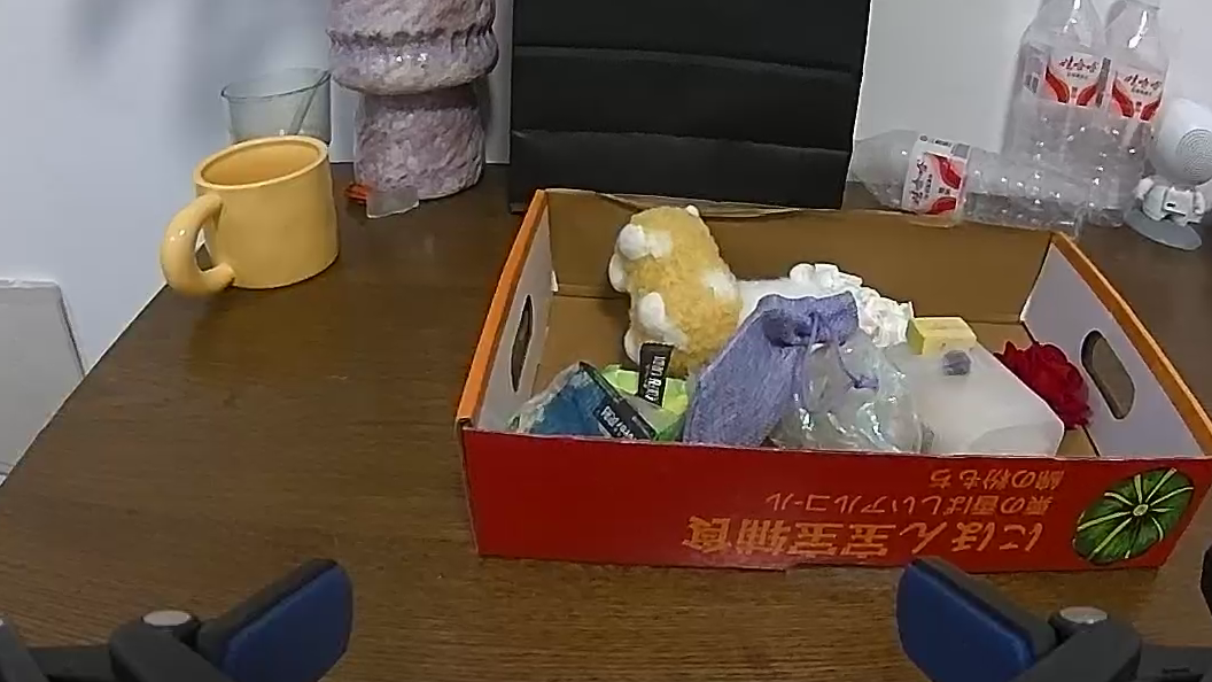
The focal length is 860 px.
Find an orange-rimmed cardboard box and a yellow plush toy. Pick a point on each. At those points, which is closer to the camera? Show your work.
Orange-rimmed cardboard box: at (1126, 479), depth ≈ 31.1 cm
Yellow plush toy: at (667, 262), depth ≈ 44.2 cm
Compare the depths: 31.1 < 44.2
Answer: orange-rimmed cardboard box
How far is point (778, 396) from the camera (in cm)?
35.9
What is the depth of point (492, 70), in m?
0.692
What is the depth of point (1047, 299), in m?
0.497
